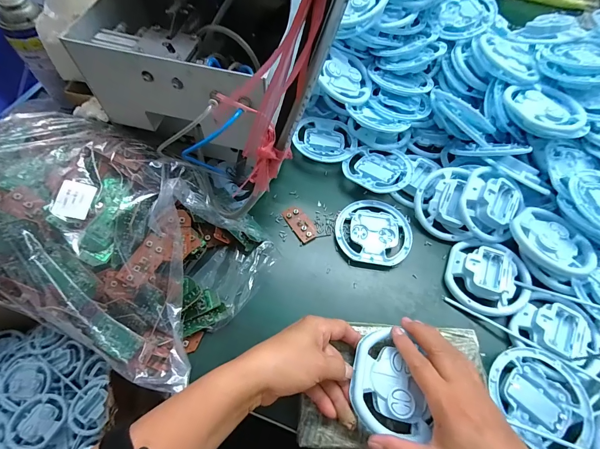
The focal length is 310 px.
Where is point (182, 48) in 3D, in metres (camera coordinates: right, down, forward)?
(-0.120, -0.180, 0.317)

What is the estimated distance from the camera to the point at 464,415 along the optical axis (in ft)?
0.831

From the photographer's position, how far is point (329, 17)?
6.29 inches

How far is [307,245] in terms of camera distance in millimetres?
434

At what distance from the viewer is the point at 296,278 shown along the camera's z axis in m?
0.404

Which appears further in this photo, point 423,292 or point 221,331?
point 423,292

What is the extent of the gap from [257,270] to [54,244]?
223 mm

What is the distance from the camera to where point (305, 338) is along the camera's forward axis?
0.950 ft

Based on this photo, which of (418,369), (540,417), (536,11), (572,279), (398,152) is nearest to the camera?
(418,369)

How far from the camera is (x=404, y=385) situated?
12.11 inches

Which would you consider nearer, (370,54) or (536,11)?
(370,54)

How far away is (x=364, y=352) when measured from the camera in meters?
0.322

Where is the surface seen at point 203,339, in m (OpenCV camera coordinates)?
(-0.114, 0.137, 0.369)

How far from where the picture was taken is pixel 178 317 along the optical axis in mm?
349

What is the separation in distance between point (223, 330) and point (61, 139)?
29.3cm

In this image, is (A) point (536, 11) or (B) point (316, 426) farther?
(A) point (536, 11)

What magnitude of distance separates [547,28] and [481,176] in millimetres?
262

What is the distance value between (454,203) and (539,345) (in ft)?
0.643

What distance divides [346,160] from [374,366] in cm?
30.0

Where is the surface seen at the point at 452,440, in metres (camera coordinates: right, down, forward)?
(0.123, 0.174, 0.251)

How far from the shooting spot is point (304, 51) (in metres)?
0.168

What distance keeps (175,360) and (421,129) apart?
495 millimetres

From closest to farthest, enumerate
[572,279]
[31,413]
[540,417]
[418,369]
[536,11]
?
[418,369] → [540,417] → [572,279] → [31,413] → [536,11]
